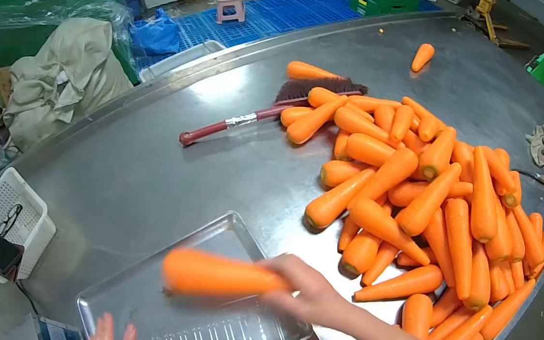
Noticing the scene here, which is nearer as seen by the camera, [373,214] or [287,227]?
[373,214]

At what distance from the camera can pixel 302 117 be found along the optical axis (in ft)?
2.352

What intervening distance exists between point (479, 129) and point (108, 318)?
102.3 centimetres

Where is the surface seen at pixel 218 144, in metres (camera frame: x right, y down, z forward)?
(-0.134, -0.064, 0.737)

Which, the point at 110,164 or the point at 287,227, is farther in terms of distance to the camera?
the point at 110,164

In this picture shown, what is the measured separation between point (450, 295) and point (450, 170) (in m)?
0.241

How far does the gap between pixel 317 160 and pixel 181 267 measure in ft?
1.467

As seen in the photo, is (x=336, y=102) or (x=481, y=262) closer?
(x=481, y=262)

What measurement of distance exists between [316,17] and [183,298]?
2.605 metres

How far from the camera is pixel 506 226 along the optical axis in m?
0.469

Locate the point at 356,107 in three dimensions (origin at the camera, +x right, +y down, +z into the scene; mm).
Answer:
(214, -164, 729)

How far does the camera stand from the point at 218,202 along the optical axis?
64.4 cm

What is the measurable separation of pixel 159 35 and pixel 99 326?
7.364 ft

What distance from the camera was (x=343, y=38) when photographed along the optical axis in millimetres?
1036

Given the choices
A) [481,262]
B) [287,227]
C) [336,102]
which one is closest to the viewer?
[481,262]

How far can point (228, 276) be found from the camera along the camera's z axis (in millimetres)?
349

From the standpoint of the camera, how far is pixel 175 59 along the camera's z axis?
1.859 m

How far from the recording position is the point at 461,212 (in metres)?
0.464

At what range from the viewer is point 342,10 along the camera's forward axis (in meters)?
2.538

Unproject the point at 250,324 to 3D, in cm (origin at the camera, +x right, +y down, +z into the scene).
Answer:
(-3.2, 22.4, 39.2)

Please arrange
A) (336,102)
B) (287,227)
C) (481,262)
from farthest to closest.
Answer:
1. (336,102)
2. (287,227)
3. (481,262)

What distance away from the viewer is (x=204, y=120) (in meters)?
0.798

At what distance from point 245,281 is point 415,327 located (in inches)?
12.43
